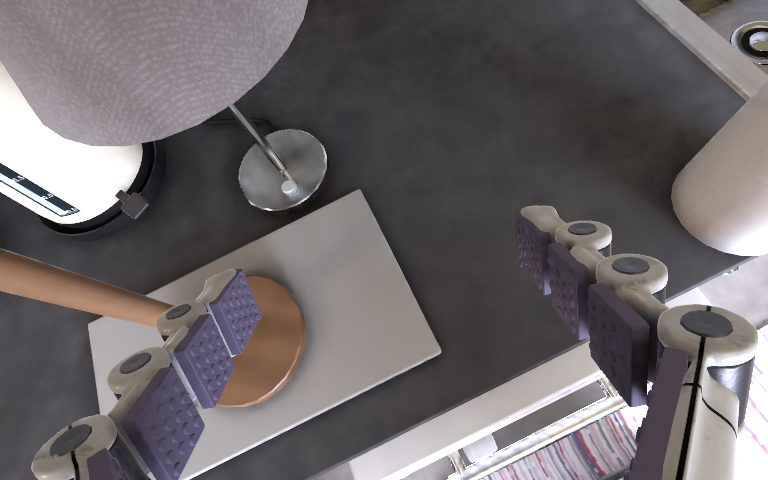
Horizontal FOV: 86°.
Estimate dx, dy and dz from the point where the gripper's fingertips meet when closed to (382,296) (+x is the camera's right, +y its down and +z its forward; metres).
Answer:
(-0.001, 0.047, 0.285)

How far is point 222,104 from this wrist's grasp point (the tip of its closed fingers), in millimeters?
178

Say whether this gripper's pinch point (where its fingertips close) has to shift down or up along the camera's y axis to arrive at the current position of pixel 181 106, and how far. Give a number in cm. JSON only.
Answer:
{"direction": "up", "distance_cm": 9.4}

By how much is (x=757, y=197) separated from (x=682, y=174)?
9.3cm

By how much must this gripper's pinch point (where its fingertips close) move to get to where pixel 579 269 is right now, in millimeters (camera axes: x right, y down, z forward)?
(51, -5, -45)

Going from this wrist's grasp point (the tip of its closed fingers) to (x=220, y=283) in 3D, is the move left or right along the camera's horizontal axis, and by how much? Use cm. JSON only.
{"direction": "left", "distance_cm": 5.6}

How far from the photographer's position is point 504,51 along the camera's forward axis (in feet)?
1.741

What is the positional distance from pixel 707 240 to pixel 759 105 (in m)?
0.143

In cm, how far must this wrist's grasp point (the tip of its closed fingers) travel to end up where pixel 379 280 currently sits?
29.3

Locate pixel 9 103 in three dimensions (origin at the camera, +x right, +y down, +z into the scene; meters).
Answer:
(-0.355, -0.130, 0.390)

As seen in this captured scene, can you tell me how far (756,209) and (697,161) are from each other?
71 mm

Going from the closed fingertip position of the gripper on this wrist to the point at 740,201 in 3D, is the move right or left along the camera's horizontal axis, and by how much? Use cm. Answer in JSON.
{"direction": "right", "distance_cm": 29.4}

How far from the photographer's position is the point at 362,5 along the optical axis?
23.87 inches

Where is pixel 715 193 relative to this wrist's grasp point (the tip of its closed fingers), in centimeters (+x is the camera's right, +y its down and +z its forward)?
(28.9, -5.3, 20.9)

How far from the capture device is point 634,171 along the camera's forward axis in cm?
44.3

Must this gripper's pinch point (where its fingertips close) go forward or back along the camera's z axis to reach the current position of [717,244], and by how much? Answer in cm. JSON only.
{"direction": "forward", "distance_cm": 24.5}

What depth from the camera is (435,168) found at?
1.598 ft

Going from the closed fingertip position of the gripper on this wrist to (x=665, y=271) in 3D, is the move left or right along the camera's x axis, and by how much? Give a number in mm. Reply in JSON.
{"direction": "right", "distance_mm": 66}

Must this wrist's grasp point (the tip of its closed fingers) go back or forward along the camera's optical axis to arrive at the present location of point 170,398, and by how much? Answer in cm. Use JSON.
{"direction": "back", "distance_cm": 4.7}

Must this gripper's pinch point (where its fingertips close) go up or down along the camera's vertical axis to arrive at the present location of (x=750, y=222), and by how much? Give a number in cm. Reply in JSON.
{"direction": "up", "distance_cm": 2.7}
